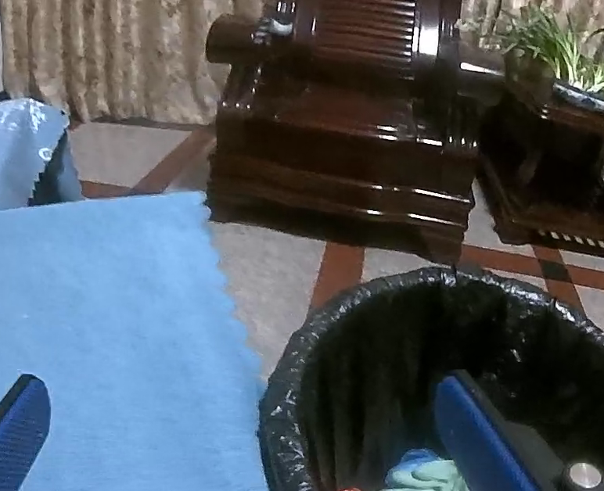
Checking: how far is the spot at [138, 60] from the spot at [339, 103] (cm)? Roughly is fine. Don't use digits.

one hundred fourteen centimetres

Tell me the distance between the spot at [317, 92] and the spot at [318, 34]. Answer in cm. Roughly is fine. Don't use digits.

twenty-nine centimetres

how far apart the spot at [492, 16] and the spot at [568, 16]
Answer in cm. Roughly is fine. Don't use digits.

thirty-two centimetres

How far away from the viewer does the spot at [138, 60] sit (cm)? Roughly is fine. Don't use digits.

two hundred eight centimetres

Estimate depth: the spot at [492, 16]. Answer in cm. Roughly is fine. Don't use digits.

one hundred sixty-seven centimetres

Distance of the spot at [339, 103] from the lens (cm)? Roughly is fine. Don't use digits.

one hundred fifty-three centimetres

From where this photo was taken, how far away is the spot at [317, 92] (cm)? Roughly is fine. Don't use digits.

one hundred sixty-one centimetres

